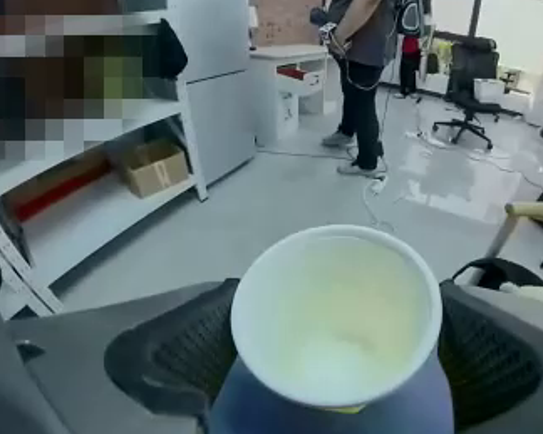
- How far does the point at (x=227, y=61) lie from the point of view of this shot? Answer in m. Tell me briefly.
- Along the camera's viewing axis, the point at (x=227, y=61) is 1.30 m out.
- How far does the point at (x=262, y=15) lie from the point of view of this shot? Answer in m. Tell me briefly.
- Along the camera's viewing axis, the point at (x=262, y=15) is 1.96 m out.
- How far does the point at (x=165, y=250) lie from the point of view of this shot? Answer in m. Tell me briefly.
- Along the camera's viewing axis, the point at (x=165, y=250) is 1.32 m out.
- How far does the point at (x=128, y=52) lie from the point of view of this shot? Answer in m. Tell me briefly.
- Along the camera's viewing axis, the point at (x=128, y=52) is 1.06 m out.
